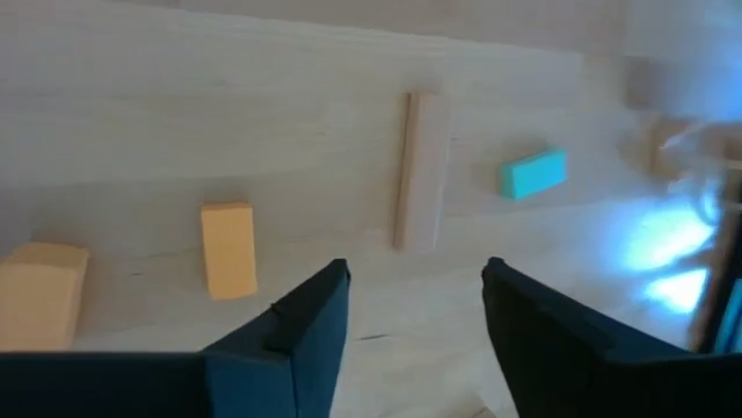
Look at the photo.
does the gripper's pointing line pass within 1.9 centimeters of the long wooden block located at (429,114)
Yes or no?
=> no
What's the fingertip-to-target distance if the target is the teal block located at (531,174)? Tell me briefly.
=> About 25.7 centimeters.
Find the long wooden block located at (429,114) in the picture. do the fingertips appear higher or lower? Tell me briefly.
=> The fingertips are lower in the picture.
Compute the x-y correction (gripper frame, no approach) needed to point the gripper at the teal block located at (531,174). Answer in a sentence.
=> The in-plane displacement from the gripper axis to the teal block located at (531,174) amounts to 12.6 centimeters to the right and 2.5 centimeters down.
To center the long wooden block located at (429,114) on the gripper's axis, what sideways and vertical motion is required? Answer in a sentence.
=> Move the gripper 3.0 centimeters to the right and 2.9 centimeters up.
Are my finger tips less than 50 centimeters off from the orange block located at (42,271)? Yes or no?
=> yes
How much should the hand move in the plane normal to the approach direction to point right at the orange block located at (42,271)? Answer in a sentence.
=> To line the gripper up with the orange block located at (42,271) in its own frame, it should move 18.5 centimeters to the left and 4.0 centimeters down.
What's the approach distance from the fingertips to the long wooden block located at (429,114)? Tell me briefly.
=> 19.3 centimeters.
